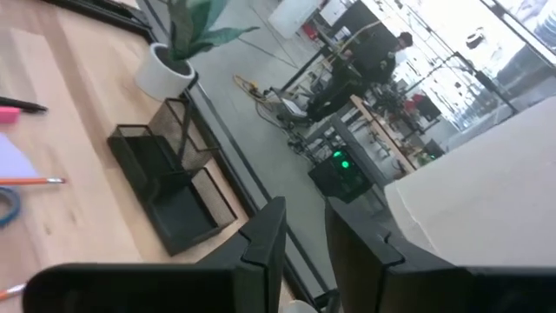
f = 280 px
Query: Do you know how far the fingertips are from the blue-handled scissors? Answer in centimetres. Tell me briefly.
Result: Approximately 34.3 cm.
